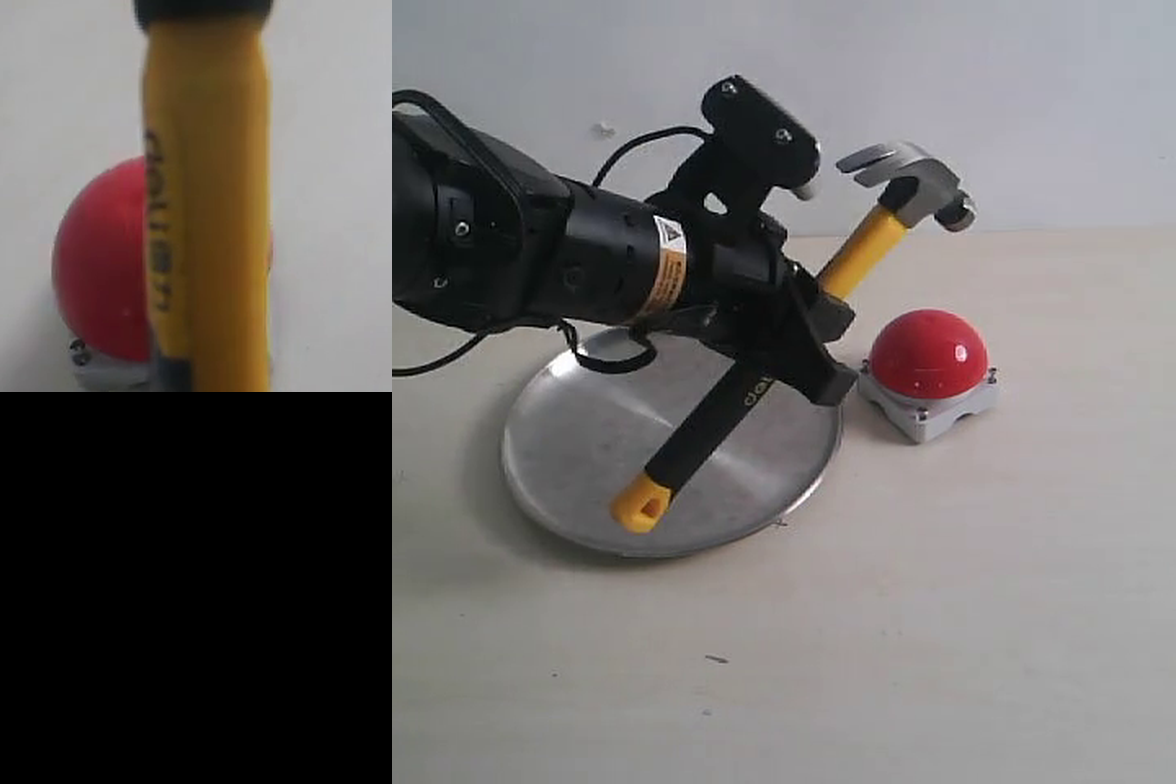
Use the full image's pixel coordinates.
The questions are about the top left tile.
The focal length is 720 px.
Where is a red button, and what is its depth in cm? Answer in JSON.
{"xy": [101, 276], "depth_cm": 26.0}
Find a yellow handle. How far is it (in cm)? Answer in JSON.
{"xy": [203, 232], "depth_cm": 7.3}
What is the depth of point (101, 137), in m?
0.39
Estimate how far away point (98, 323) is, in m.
0.26
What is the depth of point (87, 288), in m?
0.26
